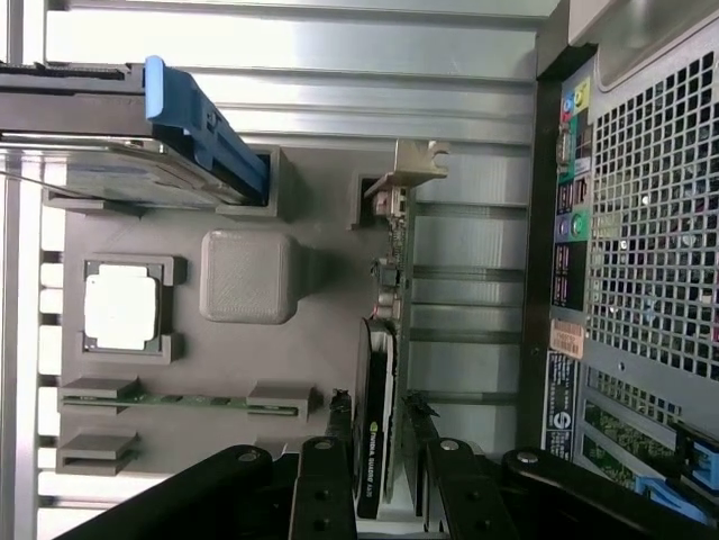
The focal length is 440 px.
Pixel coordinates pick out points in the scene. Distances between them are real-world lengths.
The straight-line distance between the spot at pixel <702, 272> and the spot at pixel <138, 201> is 26.4 cm.
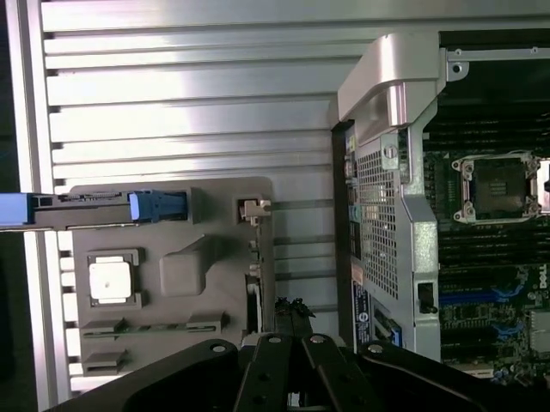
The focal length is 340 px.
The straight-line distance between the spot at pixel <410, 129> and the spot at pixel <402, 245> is 7.8 cm.
